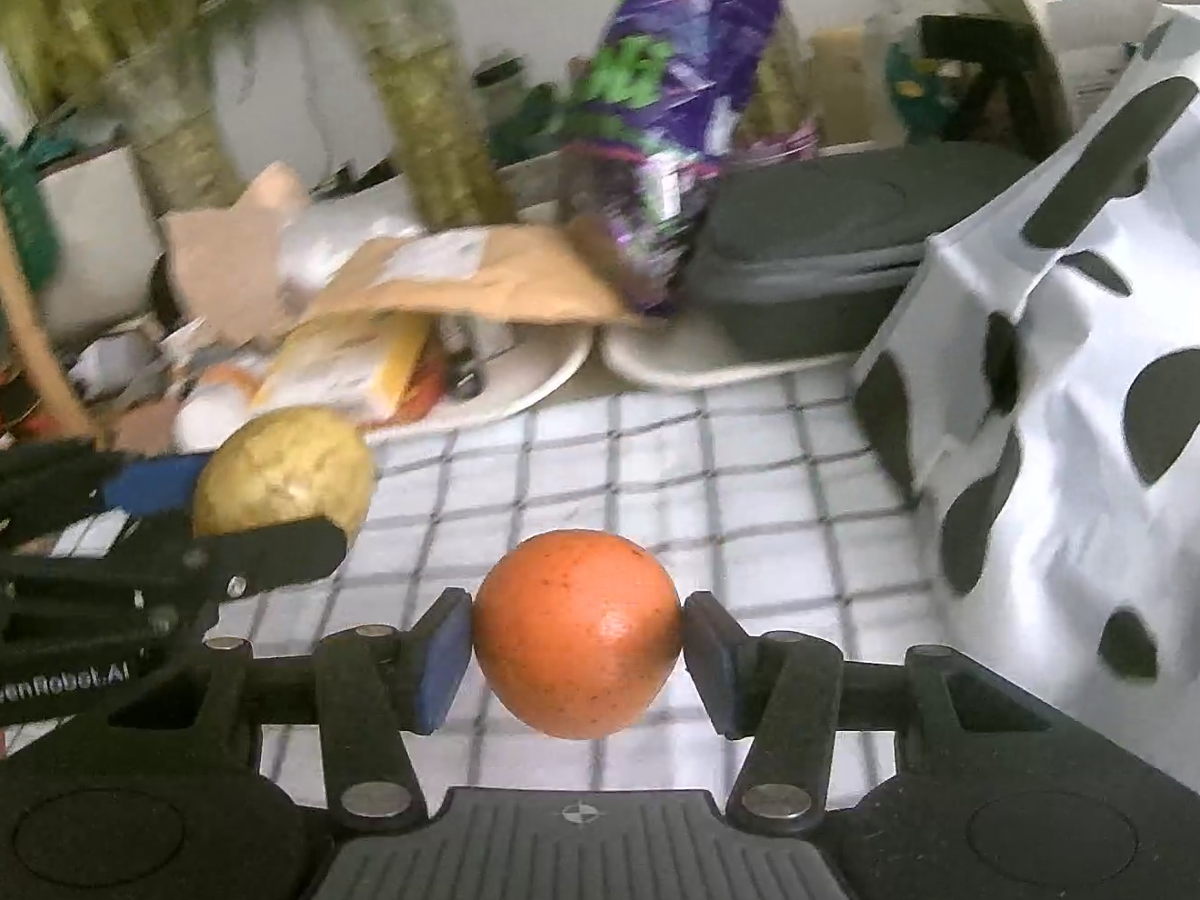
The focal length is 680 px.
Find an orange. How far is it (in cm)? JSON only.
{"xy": [575, 618], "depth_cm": 12.8}
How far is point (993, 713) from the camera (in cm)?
7.0
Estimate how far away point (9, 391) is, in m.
0.686
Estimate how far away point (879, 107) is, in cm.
41.3
